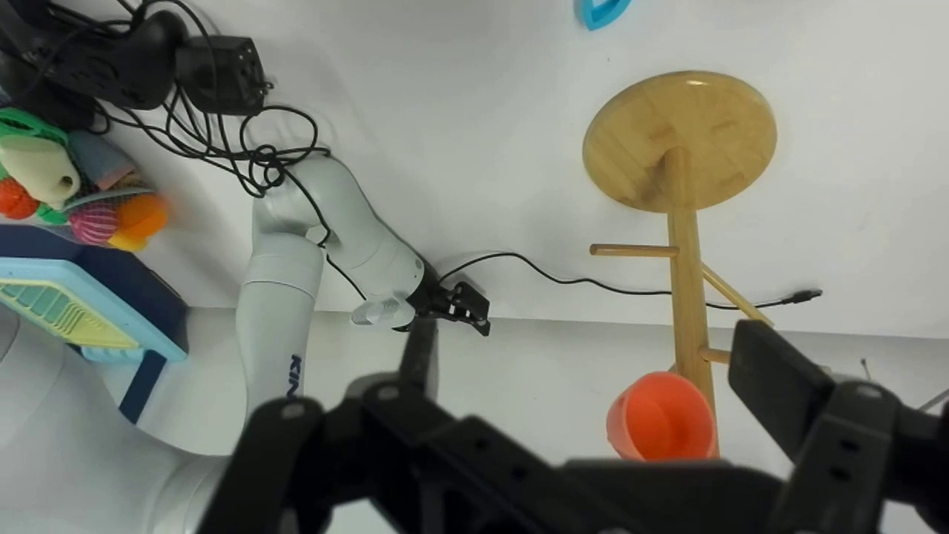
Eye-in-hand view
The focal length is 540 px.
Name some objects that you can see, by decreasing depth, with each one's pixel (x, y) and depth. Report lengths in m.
1. blue plastic object: [128, 313], 0.756 m
2. orange toy: [140, 217], 0.655 m
3. striped pink ball: [94, 222], 0.628 m
4. cream plastic toy: [43, 167], 0.553 m
5. wooden mug tree: [678, 145], 0.485 m

